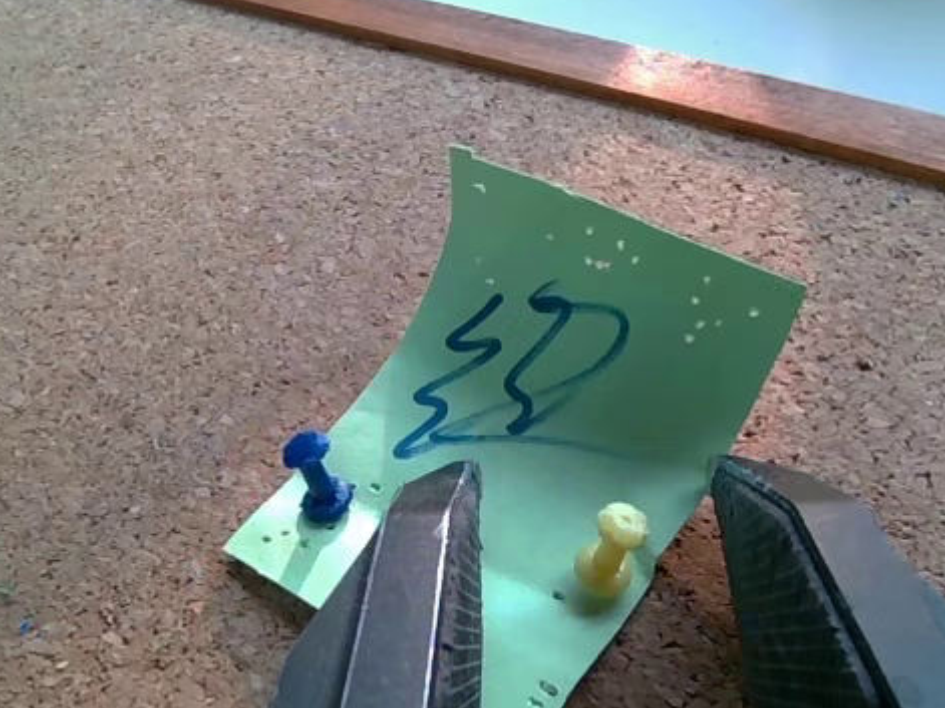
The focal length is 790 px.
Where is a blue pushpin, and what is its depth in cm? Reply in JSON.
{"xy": [326, 502], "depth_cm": 11.0}
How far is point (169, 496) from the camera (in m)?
0.12
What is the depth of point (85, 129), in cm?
17.5
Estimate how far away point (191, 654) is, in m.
0.10
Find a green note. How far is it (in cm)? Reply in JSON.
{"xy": [588, 351], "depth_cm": 11.4}
